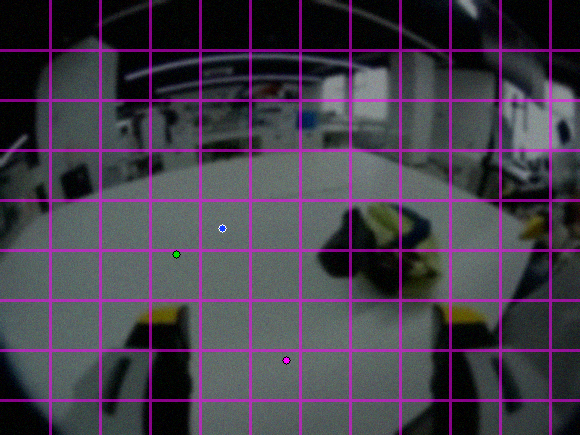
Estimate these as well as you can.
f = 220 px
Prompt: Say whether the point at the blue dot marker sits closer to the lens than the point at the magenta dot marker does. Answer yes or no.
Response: no

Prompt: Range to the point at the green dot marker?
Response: about 38.5 centimetres

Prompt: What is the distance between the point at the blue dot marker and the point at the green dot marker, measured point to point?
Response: about 12.4 centimetres

